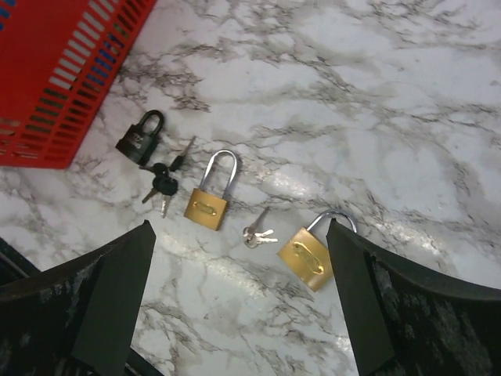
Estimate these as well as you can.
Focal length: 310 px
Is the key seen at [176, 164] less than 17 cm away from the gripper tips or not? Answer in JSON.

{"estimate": false}

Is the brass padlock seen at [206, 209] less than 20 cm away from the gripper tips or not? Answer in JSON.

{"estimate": false}

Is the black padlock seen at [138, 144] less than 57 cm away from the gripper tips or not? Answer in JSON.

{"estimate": true}

